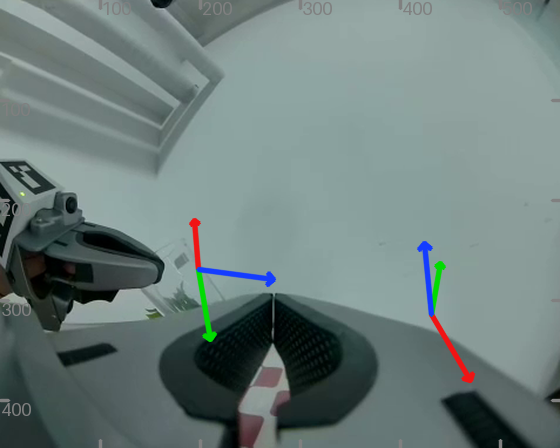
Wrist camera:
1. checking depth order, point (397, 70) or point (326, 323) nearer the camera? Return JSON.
{"value": "point (326, 323)"}
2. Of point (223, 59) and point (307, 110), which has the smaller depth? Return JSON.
{"value": "point (307, 110)"}
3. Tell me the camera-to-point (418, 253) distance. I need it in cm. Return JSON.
{"value_cm": 41}
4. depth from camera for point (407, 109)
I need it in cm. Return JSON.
{"value_cm": 41}
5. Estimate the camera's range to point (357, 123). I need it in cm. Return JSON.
{"value_cm": 48}
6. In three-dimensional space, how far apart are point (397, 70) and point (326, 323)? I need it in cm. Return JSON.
{"value_cm": 77}
